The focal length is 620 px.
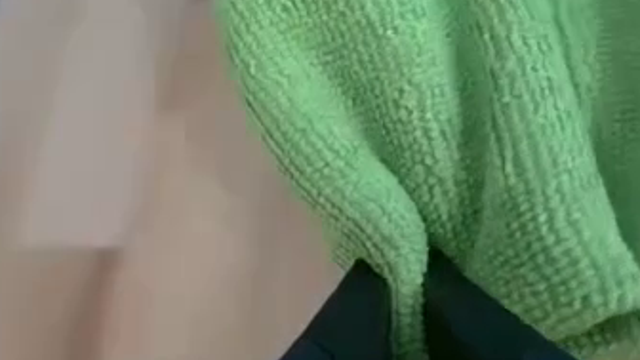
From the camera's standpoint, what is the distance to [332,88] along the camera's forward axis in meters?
0.118

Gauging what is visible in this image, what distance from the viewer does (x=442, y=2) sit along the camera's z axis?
0.119 metres

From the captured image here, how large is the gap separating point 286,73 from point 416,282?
1.89 inches

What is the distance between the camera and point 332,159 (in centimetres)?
10.9

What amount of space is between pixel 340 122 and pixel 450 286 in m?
0.038

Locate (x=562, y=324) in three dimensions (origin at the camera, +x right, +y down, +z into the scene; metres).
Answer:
(0.041, 0.024, 0.103)

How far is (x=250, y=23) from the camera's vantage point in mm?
122

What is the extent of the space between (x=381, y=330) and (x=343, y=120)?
0.155ft

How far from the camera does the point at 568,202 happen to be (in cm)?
10.3

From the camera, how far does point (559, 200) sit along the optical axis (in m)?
0.104

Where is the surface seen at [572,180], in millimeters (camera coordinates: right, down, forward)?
(43, 0, 105)

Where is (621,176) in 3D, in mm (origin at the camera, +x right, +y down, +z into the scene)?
(57, -1, 115)

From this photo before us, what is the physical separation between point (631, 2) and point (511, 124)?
41 mm

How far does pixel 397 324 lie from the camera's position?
90 millimetres

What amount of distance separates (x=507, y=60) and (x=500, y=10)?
0.033 ft

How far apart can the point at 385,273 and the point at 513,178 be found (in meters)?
0.029

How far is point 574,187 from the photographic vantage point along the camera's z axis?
10.4 cm

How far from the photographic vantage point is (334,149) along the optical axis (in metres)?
0.110
